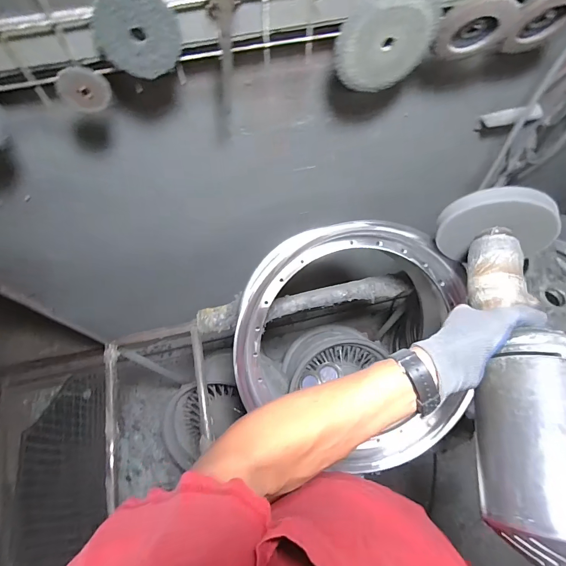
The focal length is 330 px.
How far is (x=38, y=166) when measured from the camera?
0.524 m

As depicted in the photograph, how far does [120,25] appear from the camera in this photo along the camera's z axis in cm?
33.9

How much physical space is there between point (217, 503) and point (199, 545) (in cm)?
3.0

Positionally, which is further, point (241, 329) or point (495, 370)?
point (241, 329)

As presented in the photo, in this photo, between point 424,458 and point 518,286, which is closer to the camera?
point 518,286

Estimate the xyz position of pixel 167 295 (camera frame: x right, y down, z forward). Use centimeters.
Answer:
(-31.4, 3.2, 89.3)

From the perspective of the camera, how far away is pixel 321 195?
0.853 meters

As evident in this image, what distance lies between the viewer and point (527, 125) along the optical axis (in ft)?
2.233

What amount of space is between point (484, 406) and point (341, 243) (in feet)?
1.015

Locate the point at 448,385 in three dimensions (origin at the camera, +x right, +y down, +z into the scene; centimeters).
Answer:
(17.1, 10.6, 34.3)

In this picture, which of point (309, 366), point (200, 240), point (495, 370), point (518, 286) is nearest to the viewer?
point (495, 370)

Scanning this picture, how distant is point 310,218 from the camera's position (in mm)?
888

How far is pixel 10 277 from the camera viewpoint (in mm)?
728

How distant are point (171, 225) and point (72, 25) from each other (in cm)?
44.1

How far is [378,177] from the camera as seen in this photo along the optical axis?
81.8cm

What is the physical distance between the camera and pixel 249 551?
7.65 inches

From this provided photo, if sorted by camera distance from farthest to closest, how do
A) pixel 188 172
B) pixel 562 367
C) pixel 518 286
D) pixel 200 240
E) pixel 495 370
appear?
pixel 200 240, pixel 188 172, pixel 518 286, pixel 495 370, pixel 562 367

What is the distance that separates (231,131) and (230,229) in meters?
0.304

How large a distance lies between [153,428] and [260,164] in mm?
1058

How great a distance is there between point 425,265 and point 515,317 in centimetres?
22.5

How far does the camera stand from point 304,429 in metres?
0.314

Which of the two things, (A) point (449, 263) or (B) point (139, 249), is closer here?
(A) point (449, 263)

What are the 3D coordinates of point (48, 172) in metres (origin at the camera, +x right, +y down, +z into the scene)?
(-0.389, -0.184, 0.544)
